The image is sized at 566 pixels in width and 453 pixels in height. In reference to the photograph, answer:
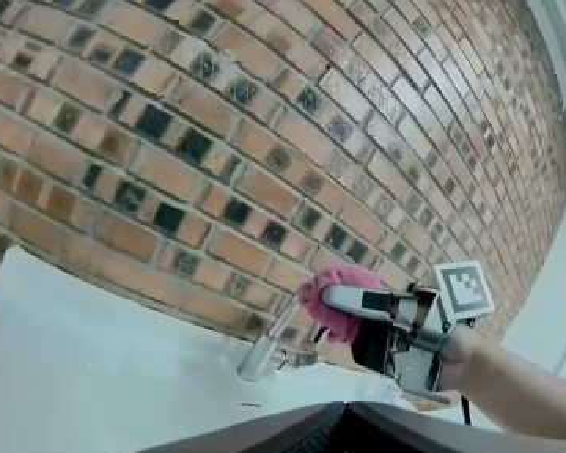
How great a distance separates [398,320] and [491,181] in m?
0.738

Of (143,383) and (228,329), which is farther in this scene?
(228,329)

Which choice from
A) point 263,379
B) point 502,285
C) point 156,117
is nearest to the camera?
point 156,117

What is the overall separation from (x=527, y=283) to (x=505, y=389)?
1.362 m

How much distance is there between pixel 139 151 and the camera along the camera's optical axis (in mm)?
381

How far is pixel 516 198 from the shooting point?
26.73 inches

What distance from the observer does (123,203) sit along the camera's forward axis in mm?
387

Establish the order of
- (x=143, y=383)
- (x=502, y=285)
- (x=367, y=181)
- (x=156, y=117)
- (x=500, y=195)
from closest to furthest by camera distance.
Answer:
(x=143, y=383)
(x=156, y=117)
(x=367, y=181)
(x=500, y=195)
(x=502, y=285)

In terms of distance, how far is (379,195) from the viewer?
20.15 inches

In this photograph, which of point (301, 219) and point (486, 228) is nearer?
point (301, 219)

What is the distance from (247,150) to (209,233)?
0.160 m

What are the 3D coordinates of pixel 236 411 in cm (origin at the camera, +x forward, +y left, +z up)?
(33.8, 9.6, -31.2)

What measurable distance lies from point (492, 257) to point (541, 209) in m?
0.510

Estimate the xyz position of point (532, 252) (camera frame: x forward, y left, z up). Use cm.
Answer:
(81.5, -126.7, -6.3)

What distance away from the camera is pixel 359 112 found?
465mm

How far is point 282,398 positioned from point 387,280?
1.264 feet

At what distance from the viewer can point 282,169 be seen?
44.8 centimetres

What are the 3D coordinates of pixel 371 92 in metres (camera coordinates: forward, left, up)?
(0.463, -0.172, 0.291)

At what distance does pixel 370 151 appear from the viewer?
0.487 meters

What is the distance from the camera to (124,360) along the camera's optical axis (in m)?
0.314

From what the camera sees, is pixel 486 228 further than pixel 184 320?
Yes

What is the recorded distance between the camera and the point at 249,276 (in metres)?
0.467

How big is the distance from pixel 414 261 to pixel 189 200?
0.553 meters
